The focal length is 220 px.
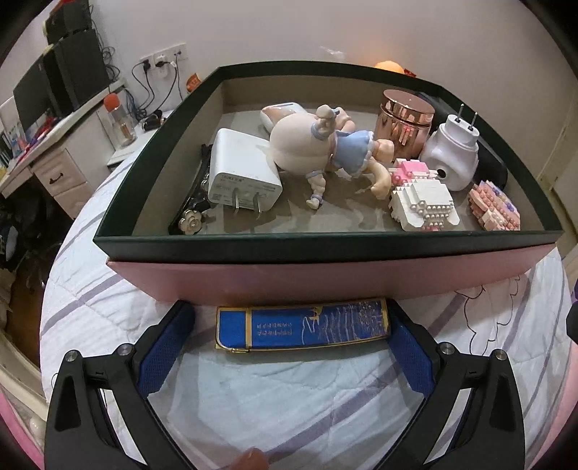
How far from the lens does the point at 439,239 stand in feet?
0.20

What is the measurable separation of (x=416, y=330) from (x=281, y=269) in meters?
0.06

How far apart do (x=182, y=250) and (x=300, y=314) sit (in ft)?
0.19

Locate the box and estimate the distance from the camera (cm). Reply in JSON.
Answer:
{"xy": [325, 275], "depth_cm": 7.6}

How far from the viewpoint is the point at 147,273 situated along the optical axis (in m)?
0.08

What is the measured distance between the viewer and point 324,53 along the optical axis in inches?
26.37

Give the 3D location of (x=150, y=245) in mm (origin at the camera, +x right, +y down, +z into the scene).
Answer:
(-44, 2, 64)

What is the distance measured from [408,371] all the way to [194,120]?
0.21m

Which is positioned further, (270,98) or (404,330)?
(270,98)

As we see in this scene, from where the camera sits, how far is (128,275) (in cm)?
8.2

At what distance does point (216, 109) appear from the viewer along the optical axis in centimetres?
19.8

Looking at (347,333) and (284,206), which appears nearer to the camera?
(347,333)

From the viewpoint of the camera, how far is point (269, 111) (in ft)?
0.40

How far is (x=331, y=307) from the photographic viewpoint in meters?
0.10

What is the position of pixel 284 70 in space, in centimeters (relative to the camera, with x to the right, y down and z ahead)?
(0.1, -18.6, 19.8)

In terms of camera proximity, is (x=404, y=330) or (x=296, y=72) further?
(x=296, y=72)

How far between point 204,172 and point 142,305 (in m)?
0.10

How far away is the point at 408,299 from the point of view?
0.11m

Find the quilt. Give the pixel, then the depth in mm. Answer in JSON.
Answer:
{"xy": [289, 398], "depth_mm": 82}
